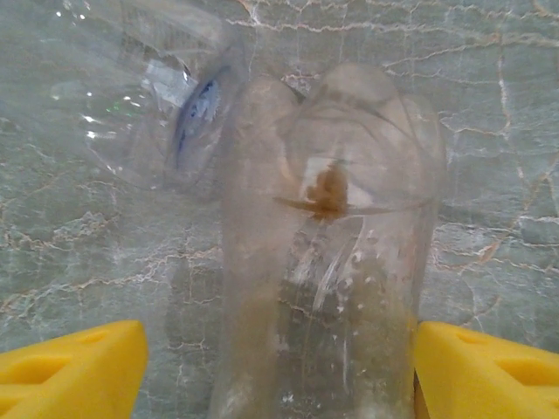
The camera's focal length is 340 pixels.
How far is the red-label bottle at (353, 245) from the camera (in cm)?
12.7
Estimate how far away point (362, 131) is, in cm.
12.7
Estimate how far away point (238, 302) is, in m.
0.127
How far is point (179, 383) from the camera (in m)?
0.129
